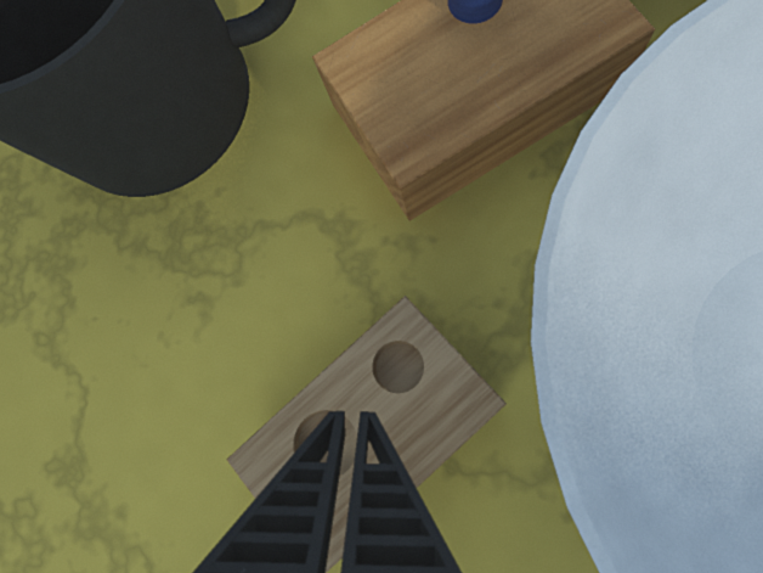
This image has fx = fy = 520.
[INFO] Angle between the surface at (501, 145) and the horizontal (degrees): 90°
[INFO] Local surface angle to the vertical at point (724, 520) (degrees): 52°
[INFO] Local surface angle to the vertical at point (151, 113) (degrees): 3°
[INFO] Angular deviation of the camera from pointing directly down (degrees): 15°
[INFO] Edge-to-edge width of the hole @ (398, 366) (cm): 1.6 centimetres
